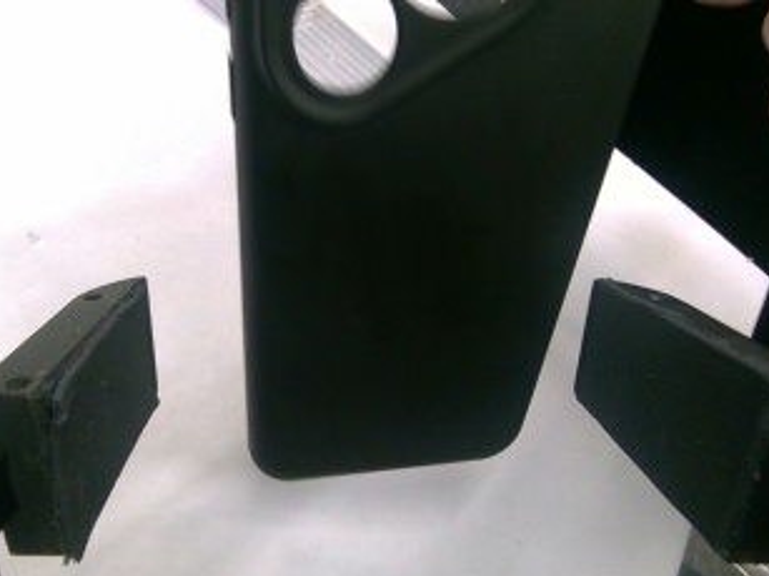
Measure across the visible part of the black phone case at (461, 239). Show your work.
Actual size ~ 7.4 cm
Endpoints: (241, 239), (582, 239)
Size in the image = 582 - 241 = 341 px
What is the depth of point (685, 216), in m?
0.393
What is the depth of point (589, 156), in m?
0.110
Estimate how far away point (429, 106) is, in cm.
9.8
